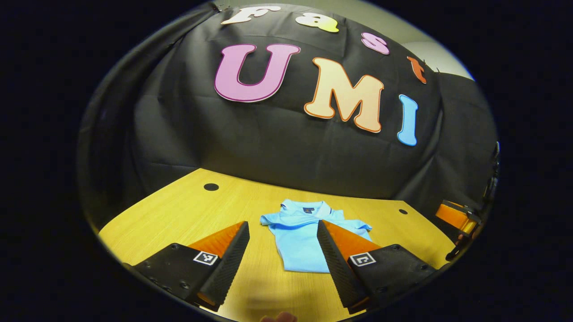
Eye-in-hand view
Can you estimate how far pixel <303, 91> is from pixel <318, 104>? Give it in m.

0.073

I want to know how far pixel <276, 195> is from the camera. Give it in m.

0.463

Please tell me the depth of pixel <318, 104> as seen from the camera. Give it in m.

0.430

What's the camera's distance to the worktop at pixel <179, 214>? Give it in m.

0.252

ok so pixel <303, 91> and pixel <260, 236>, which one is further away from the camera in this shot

pixel <303, 91>

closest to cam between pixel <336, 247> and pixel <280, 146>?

pixel <336, 247>

